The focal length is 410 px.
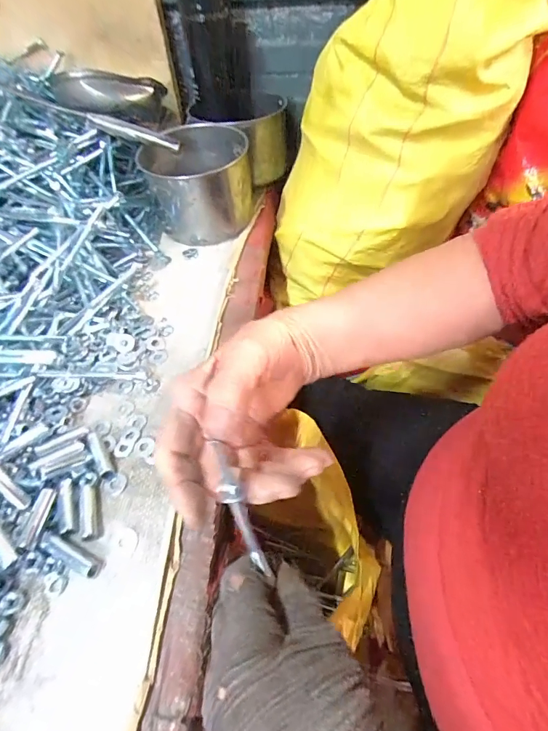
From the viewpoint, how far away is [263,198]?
57.4cm

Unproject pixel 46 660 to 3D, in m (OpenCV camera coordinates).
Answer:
(-0.144, 0.187, 0.257)

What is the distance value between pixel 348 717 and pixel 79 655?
0.567 feet

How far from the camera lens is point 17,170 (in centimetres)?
46.9

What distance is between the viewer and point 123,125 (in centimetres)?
48.0

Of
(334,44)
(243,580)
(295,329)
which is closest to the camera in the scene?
(243,580)

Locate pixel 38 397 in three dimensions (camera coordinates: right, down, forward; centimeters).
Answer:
(-20.9, 2.9, 36.2)

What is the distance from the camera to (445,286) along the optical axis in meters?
0.335

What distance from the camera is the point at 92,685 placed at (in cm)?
24.5

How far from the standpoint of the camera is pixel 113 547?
11.57 inches

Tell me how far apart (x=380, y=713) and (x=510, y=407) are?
29.1 cm

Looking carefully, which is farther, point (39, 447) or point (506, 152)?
point (506, 152)

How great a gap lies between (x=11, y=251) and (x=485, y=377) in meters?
0.558

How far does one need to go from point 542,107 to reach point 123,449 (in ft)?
1.841

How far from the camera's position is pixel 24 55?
0.527 m

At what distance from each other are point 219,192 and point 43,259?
0.208m

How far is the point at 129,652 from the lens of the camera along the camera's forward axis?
25.4cm

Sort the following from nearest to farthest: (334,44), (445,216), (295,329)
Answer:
(295,329) < (334,44) < (445,216)

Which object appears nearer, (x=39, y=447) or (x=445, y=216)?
(x=39, y=447)

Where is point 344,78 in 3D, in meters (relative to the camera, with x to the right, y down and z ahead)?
(0.077, -0.312, 0.441)

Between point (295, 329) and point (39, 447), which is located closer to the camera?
point (295, 329)

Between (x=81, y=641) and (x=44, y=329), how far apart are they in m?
0.269

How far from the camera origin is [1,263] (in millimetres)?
411
